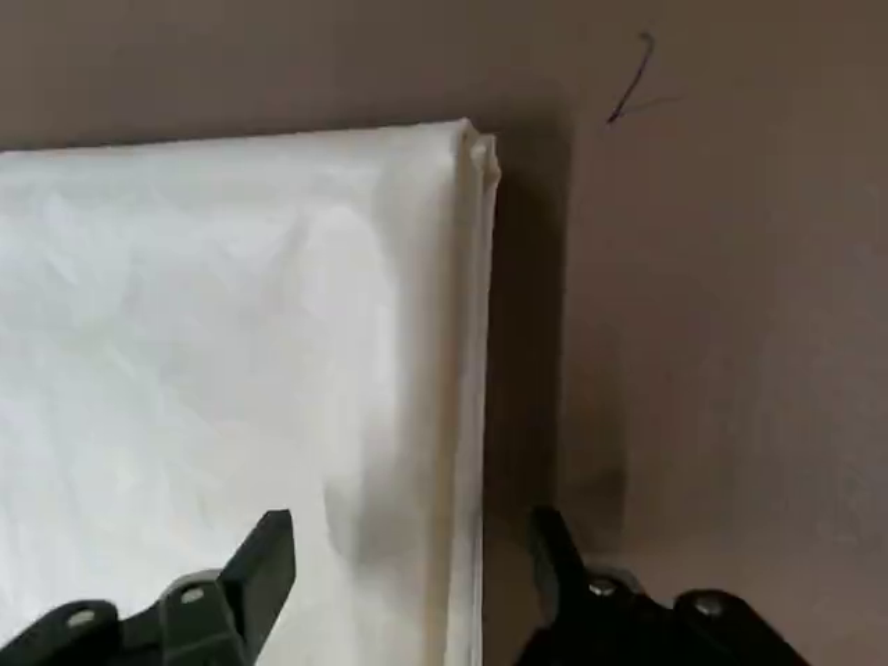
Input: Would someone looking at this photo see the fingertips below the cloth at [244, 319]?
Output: Yes
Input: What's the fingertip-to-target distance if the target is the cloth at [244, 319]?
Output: Approximately 7.6 centimeters
